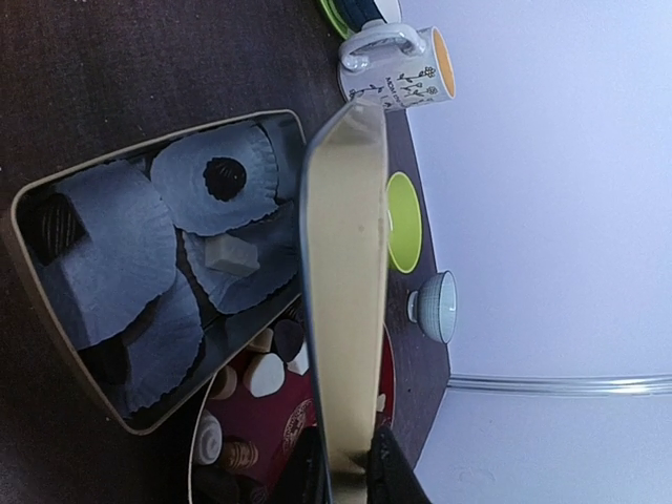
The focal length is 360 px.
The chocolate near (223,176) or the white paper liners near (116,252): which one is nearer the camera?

the white paper liners

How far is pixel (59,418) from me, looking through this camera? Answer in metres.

0.128 meters

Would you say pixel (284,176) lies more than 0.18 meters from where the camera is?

yes

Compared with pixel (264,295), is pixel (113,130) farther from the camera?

no

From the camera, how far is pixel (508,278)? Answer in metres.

0.647 meters

